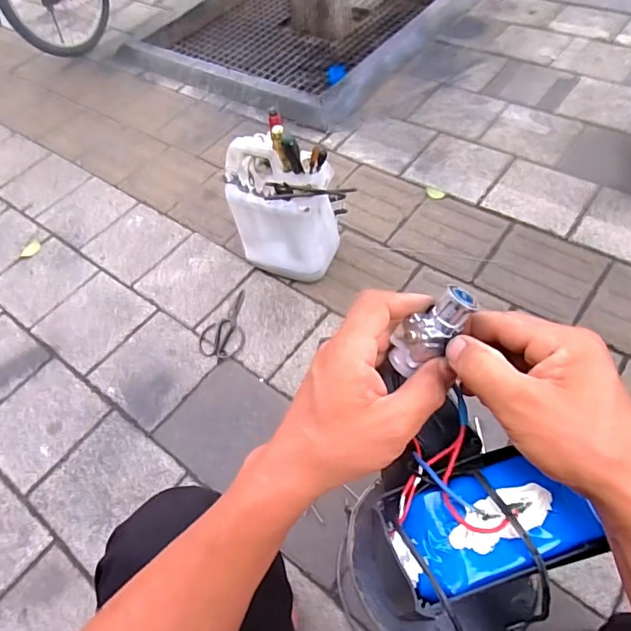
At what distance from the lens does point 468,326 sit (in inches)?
13.11

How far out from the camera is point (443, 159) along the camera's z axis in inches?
55.60

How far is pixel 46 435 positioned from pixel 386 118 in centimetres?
133.8

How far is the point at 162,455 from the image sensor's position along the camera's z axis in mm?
1008

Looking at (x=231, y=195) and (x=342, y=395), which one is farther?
(x=231, y=195)

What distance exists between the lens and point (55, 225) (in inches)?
57.01

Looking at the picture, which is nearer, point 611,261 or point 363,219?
point 611,261

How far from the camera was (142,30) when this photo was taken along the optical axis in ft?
6.728

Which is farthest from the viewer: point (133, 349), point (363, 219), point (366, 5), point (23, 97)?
point (366, 5)

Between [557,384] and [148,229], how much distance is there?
1318mm

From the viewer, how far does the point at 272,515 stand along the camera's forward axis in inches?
11.76

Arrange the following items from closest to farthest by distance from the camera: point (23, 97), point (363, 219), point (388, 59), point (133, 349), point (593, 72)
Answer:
point (133, 349)
point (363, 219)
point (593, 72)
point (388, 59)
point (23, 97)

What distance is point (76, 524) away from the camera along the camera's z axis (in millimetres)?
942

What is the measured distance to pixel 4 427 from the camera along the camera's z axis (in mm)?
1085

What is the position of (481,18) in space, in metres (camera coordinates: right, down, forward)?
(0.643, -1.151, 1.839)

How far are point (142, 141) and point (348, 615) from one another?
5.004 ft

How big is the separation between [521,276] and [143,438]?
0.957 metres

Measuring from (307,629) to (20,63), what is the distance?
2376 millimetres

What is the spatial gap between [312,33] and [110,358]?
63.44 inches

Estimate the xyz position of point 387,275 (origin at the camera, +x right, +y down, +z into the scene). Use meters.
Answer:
(0.183, -0.103, 1.216)

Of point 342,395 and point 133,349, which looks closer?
point 342,395

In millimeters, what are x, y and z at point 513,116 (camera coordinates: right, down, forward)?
(618, -620, 1480)

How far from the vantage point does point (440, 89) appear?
1.576 metres
